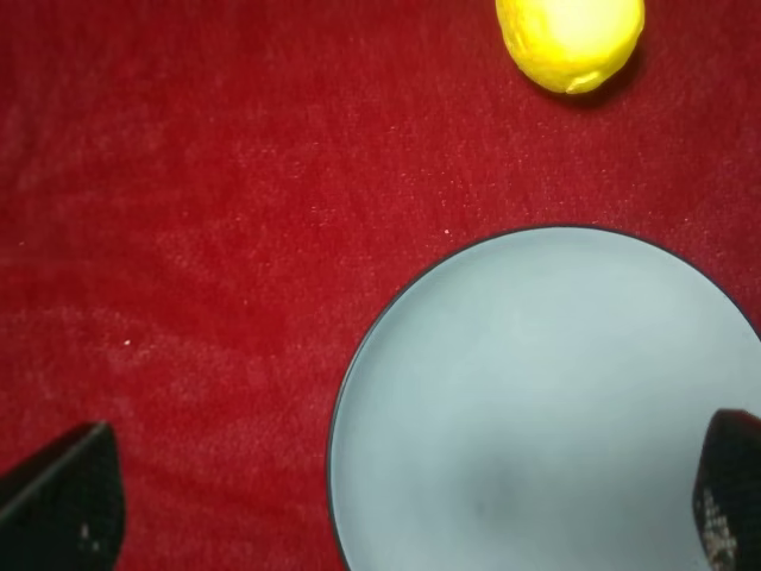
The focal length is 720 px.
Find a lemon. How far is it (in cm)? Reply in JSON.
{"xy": [571, 41], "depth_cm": 33.2}
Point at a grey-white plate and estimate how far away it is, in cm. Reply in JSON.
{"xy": [558, 405], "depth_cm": 35.4}
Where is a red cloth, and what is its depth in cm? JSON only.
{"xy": [214, 215], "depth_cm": 35.8}
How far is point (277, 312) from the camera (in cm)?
35.4
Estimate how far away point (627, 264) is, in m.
0.356
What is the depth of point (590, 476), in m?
0.350
